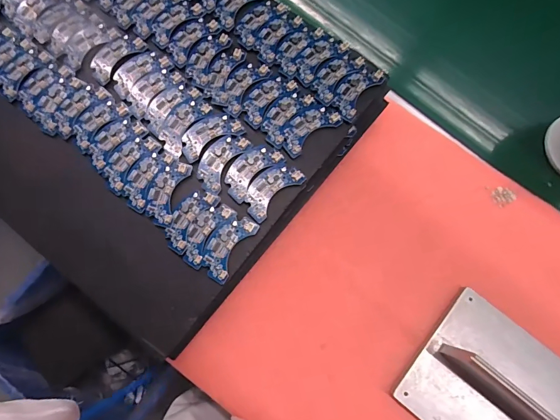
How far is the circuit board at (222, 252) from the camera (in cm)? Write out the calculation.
Opposite edges: (248, 217), (209, 277)
Actual size ~ 6.7 cm
Size in the image = sqrt((248 - 209)**2 + (277 - 217)**2) = 72 px
Focal length ~ 350 px
Depth = focal length * actual size / size in the image = 350 * 6.7 / 72 = 32.6 cm
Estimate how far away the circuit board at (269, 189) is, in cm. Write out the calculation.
Opposite edges: (248, 213), (295, 167)
Actual size ~ 6.4 cm
Size in the image = sqrt((295 - 248)**2 + (213 - 167)**2) = 66 px
Depth = focal length * actual size / size in the image = 350 * 6.4 / 66 = 33.9 cm
